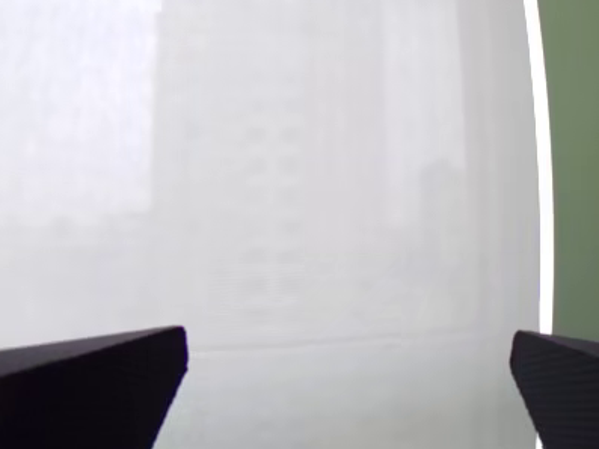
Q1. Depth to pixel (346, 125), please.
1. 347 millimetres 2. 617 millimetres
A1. 2

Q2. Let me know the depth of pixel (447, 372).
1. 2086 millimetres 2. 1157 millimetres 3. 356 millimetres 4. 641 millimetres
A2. 4

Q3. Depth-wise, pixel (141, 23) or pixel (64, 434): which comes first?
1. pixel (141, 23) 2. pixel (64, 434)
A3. 2

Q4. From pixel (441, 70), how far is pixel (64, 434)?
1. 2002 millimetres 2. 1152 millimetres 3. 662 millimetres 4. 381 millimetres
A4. 3

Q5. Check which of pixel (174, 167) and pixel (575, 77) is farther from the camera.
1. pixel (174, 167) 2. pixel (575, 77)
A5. 2

